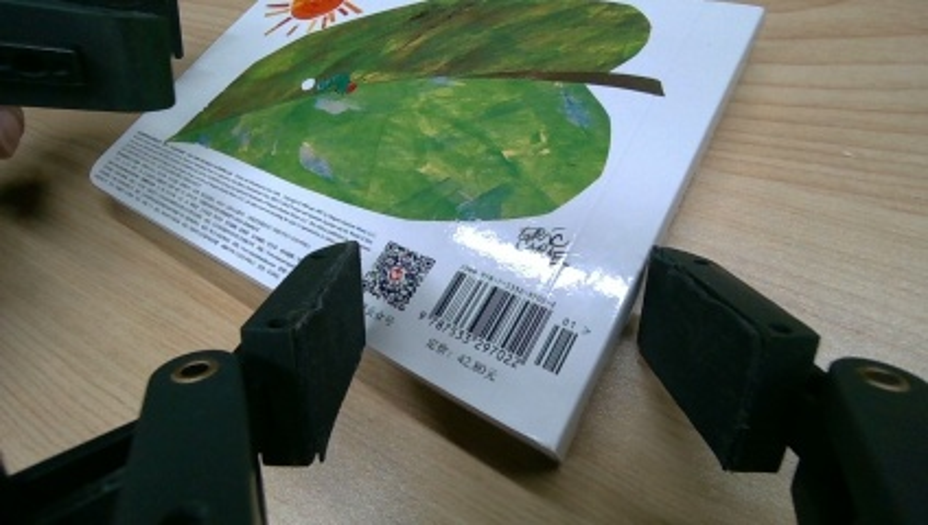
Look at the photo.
Q: In the image, is the QR code down or up with respect to the book?
A: down
Q: the move from the barcode at (x=497, y=316) to the book at (x=471, y=136) in camera left/right, up/down, forward/back? Give it in m.
A: 0.005 to the left / 0.042 up / 0.025 forward
